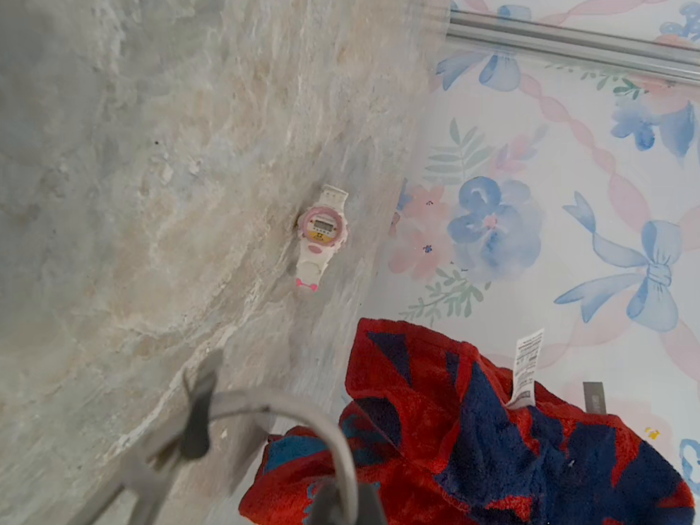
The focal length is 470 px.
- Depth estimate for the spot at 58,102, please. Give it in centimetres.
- Approx. 11.8 cm
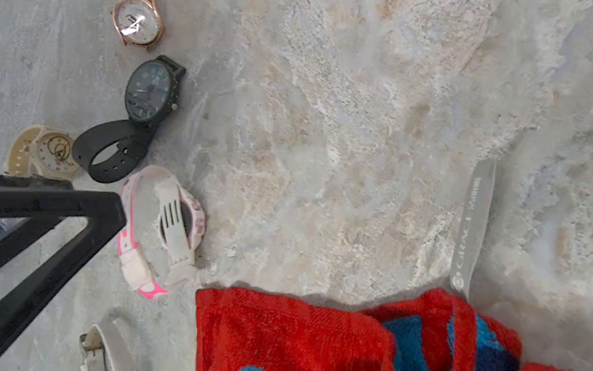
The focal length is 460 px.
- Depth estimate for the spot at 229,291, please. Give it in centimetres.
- Approx. 28.3 cm
